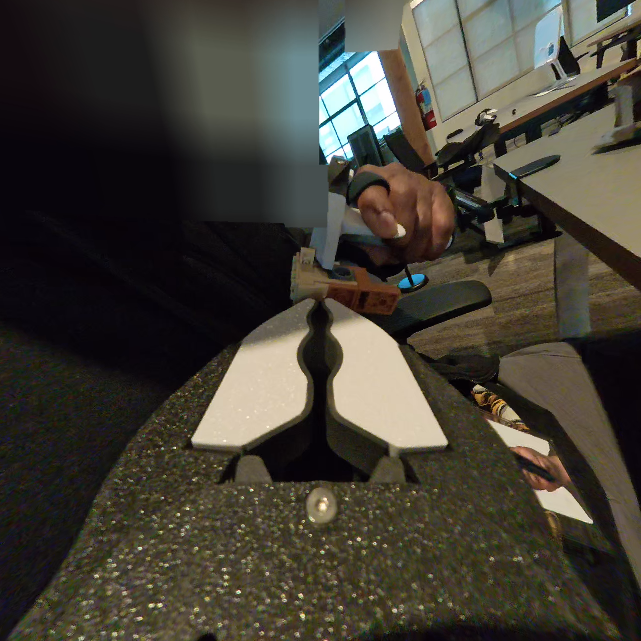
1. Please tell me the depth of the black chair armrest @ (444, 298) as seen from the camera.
Looks like 427 millimeters.
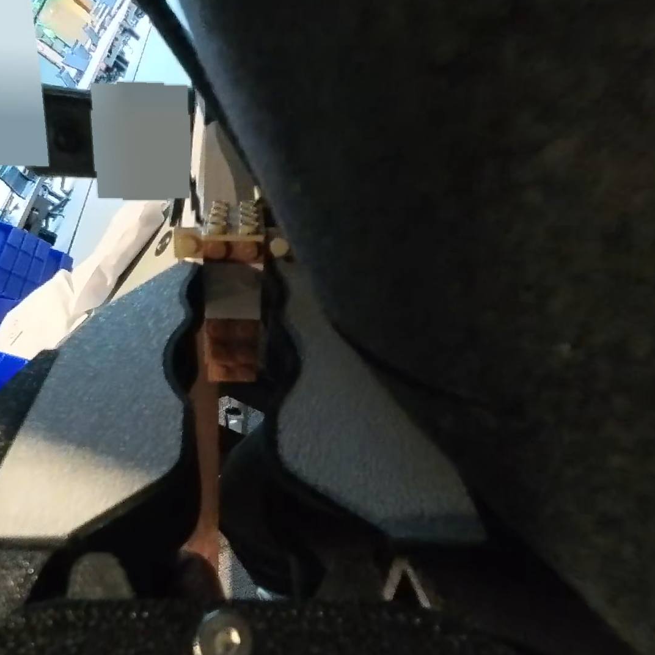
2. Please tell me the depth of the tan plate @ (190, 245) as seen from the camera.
Looks like 122 millimeters.
